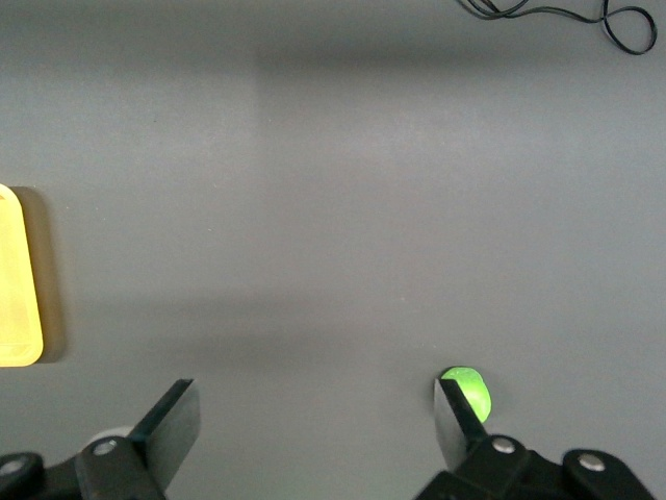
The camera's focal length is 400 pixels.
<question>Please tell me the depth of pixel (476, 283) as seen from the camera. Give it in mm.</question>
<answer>572 mm.</answer>
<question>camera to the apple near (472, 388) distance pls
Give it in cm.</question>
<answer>53.9 cm, roughly.</answer>
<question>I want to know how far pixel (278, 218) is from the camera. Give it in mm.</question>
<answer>Roughly 563 mm.</answer>
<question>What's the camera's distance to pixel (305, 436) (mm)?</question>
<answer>Looks like 617 mm.</answer>
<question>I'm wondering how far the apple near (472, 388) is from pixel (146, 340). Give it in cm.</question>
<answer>My estimate is 47.4 cm.</answer>
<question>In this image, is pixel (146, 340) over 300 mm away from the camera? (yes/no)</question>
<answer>yes</answer>
